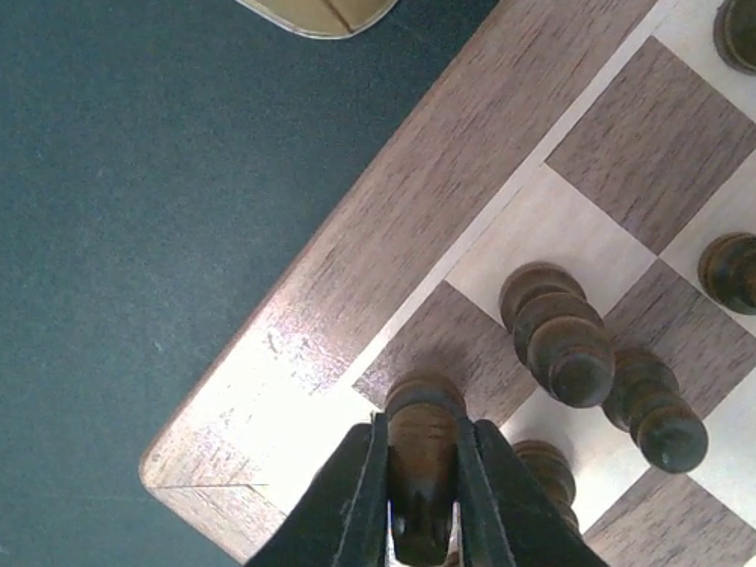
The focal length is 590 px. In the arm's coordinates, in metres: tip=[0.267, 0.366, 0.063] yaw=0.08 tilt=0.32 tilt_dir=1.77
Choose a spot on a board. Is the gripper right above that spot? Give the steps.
Board: pixel (587, 139)
Spot straight below the gripper: (423, 451)
Offset right in the image ≈ 0.031 m
Offset up in the image ≈ 0.051 m
Image right, in the arm's axes = (cos(yaw), sin(yaw)) = (cos(0.08), sin(0.08)) = (0.997, 0.080)
Image up, in the arm's axes = (-sin(yaw), cos(yaw)) = (-0.080, 0.997)
Move = offset right × image right + offset up × image up = 0.031 × (0.997, 0.080) + 0.051 × (-0.080, 0.997) = (0.027, 0.053) m
Goal = tip + move = (0.267, 0.366) + (0.027, 0.053) = (0.294, 0.419) m
Distance to move = √(0.027² + 0.053²) = 0.059 m
Lined up (within 0.02 m)? 0.059 ≥ 0.02, so no
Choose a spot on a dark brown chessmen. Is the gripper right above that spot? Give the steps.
Dark brown chessmen: pixel (749, 273)
Spot straight below the gripper: (423, 451)
Offset right in the image ≈ 0.057 m
Offset up in the image ≈ 0.027 m
Image right, in the arm's axes = (cos(yaw), sin(yaw)) = (cos(0.08), sin(0.08)) = (0.997, 0.080)
Image up, in the arm's axes = (-sin(yaw), cos(yaw)) = (-0.080, 0.997)
Move = offset right × image right + offset up × image up = 0.057 × (0.997, 0.080) + 0.027 × (-0.080, 0.997) = (0.055, 0.031) m
Goal = tip + move = (0.267, 0.366) + (0.055, 0.031) = (0.322, 0.397) m
Distance to move = √(0.055² + 0.031²) = 0.063 m
Lined up (within 0.02 m)? 0.063 ≥ 0.02, so no
